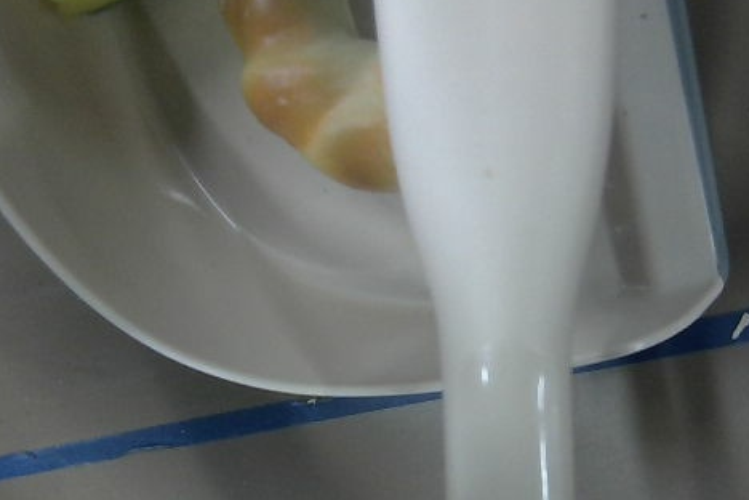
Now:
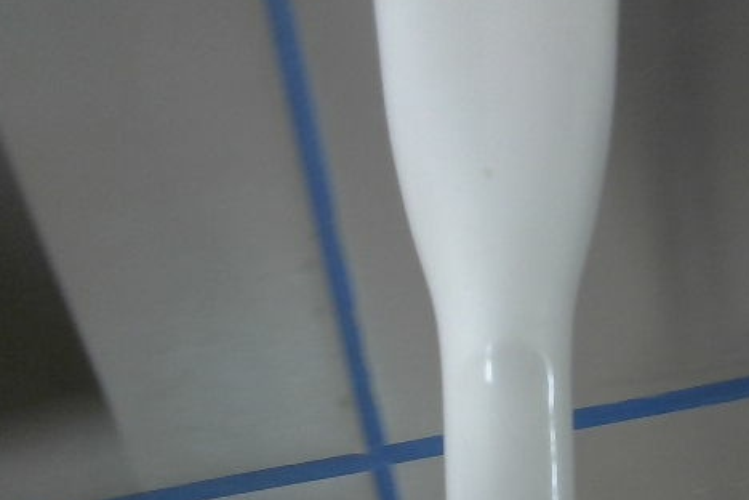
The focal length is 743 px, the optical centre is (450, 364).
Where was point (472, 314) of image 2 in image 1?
moved
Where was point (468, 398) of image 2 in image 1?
moved
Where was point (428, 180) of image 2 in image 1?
moved
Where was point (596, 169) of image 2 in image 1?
moved
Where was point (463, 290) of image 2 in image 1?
moved
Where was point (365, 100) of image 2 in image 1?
out of view
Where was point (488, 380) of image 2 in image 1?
moved
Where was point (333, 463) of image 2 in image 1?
out of view
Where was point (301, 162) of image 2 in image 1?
out of view
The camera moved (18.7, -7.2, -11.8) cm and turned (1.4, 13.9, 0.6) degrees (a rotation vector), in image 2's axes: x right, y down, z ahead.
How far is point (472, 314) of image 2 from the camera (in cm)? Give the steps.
Same point in image 1: it moved, so can't triangulate
Depth: about 12.4 cm
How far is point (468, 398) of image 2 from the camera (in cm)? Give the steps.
Same point in image 1: it moved, so can't triangulate
Depth: about 12.6 cm
